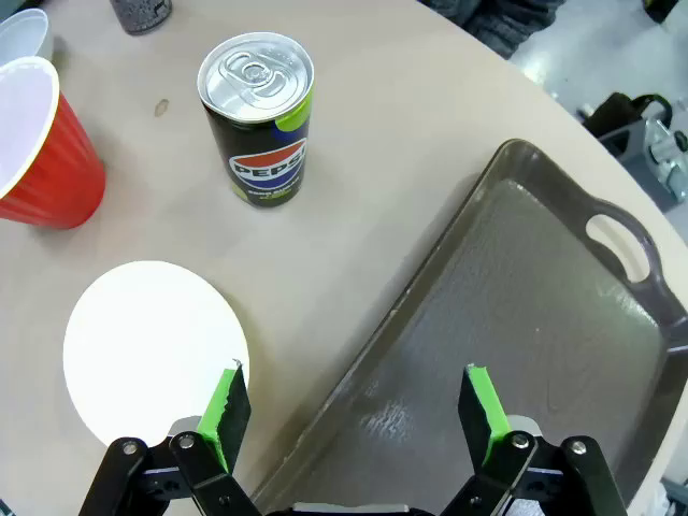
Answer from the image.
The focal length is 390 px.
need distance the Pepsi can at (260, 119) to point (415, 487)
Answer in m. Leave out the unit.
0.239

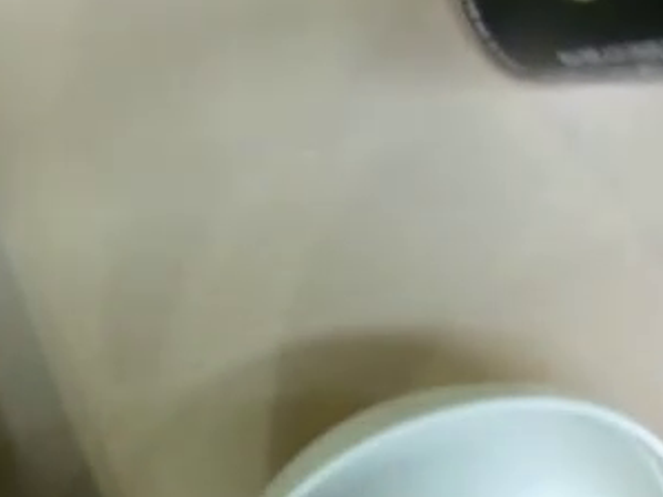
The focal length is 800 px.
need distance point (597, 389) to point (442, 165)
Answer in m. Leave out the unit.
0.071

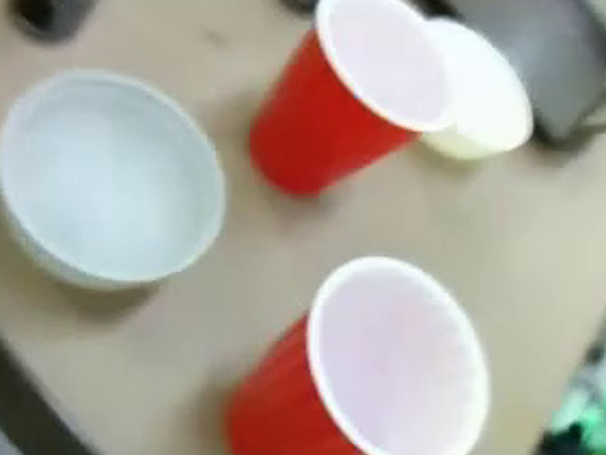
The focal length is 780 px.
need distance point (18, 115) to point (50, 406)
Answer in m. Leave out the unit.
0.133

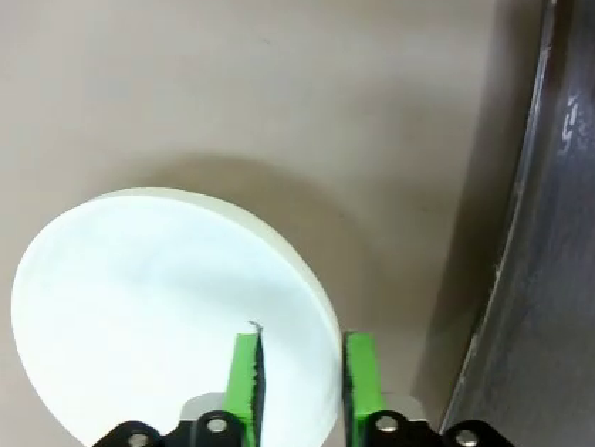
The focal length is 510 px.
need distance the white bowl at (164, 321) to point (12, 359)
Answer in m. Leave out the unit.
0.128

